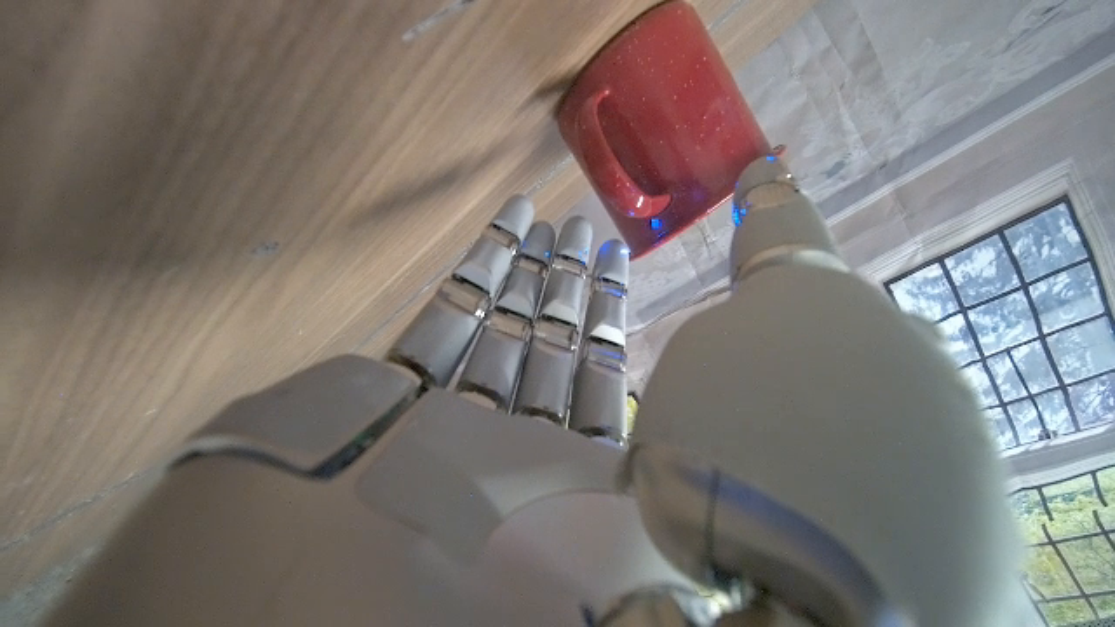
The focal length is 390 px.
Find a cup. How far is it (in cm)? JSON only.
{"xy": [662, 122], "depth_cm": 16.6}
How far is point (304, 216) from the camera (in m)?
0.13
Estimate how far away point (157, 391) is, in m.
0.17
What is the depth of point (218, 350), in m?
0.18
